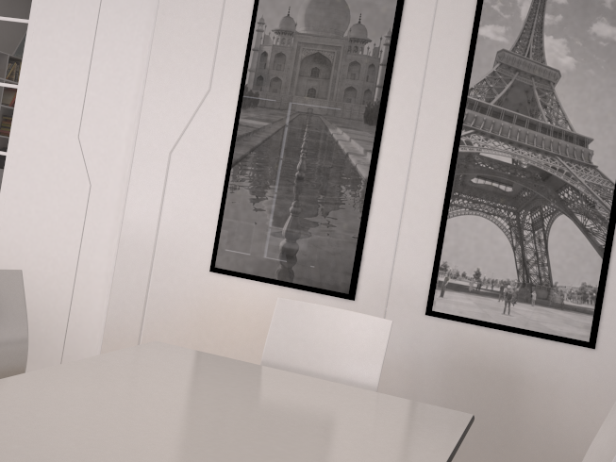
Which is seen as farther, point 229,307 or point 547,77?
point 229,307

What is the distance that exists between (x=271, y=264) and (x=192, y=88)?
103 cm

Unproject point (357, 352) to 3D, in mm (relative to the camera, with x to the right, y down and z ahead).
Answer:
(188, 462, 3215)

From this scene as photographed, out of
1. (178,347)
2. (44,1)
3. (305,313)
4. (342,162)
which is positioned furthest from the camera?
(44,1)

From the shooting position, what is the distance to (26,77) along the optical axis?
491 centimetres

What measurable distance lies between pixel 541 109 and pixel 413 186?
70 cm

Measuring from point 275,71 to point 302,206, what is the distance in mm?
705

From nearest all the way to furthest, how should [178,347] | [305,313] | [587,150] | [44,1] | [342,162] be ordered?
[178,347] → [305,313] → [587,150] → [342,162] → [44,1]

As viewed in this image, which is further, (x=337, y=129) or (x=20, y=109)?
(x=20, y=109)

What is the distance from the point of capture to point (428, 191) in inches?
158

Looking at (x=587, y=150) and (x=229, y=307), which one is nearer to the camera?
(x=587, y=150)

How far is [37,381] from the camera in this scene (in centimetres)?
237

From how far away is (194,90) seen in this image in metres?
4.40

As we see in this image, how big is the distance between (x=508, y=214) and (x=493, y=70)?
0.69 metres

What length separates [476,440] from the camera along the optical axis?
3.94m

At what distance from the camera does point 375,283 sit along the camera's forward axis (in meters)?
4.10

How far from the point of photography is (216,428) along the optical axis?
2197mm

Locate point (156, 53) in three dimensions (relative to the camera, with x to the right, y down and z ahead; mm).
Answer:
(-814, -954, 4473)

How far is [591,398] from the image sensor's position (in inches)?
149

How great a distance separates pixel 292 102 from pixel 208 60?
0.54 m

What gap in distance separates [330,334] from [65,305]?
2.13 m

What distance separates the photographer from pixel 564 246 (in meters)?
3.80

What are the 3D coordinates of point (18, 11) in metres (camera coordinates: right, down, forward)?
(-1.73, -1.31, 4.99)
